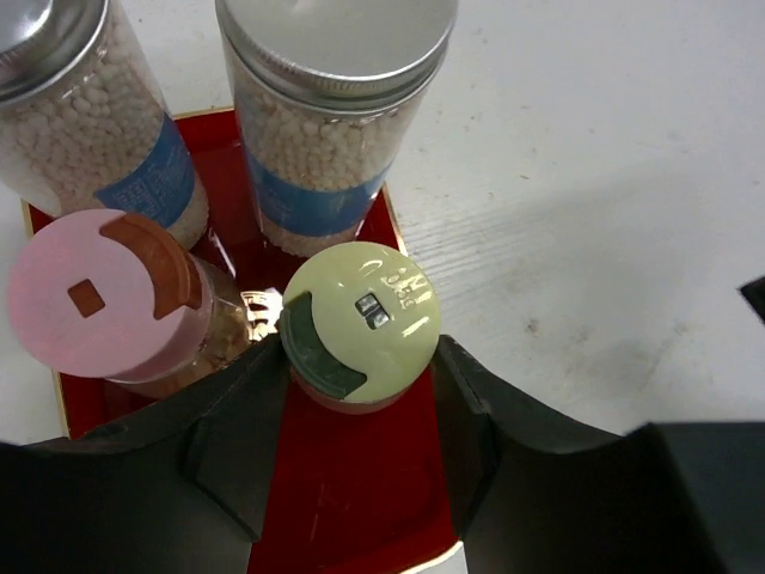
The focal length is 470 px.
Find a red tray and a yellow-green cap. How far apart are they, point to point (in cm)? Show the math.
Red tray: pixel (360, 490), depth ~ 22.9 cm
Yellow-green cap: pixel (361, 321), depth ~ 13.2 cm
Gap across the image ~ 8.9 cm
Depth gap = 22.9 - 13.2 = 9.7 cm
Total distance = sqrt(gap across the image**2 + depth gap**2) = sqrt(8.9**2 + 9.7**2) = 13.2 cm
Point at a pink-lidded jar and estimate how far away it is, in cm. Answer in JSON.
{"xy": [102, 298], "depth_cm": 12.4}
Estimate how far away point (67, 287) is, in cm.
12.3
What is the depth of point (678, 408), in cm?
27.1
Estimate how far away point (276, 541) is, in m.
0.218
